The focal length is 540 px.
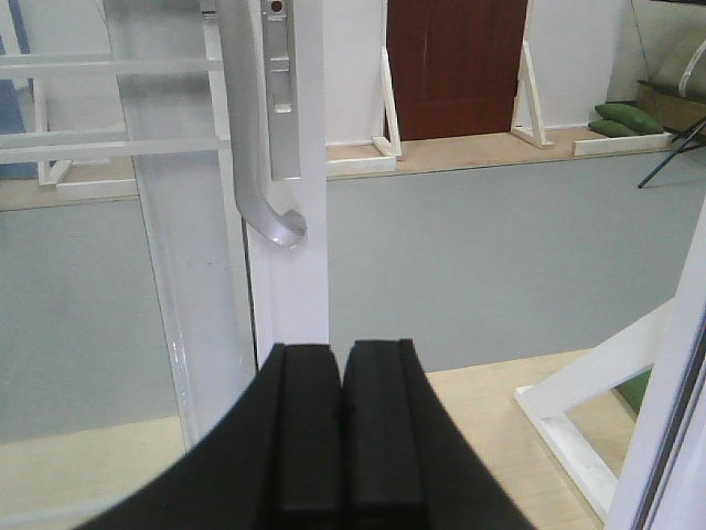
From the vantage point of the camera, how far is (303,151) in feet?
1.631

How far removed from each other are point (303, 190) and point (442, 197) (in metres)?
2.057

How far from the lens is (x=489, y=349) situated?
154.9 centimetres

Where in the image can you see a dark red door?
[455, 65]

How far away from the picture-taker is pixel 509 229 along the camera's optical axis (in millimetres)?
2218

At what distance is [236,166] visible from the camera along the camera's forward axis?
0.436 meters

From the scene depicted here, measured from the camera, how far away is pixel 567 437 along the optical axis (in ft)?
3.934

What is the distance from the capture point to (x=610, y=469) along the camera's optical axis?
1.156 m

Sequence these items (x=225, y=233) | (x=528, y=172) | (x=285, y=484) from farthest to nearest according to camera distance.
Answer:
(x=528, y=172) → (x=225, y=233) → (x=285, y=484)

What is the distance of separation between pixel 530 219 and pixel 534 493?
1.384 meters

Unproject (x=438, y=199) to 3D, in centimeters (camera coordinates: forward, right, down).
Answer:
(249.1, 43.7, -19.6)

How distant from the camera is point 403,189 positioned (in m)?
2.596

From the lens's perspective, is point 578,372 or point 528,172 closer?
point 578,372

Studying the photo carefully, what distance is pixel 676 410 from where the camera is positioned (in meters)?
0.791

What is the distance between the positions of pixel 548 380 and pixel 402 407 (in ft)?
4.114

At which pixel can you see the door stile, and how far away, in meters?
(288, 265), 0.544 meters

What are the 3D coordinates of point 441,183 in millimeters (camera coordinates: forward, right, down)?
(2643, 479, -282)

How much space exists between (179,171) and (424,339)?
1.221m

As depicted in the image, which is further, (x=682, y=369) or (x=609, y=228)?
(x=609, y=228)
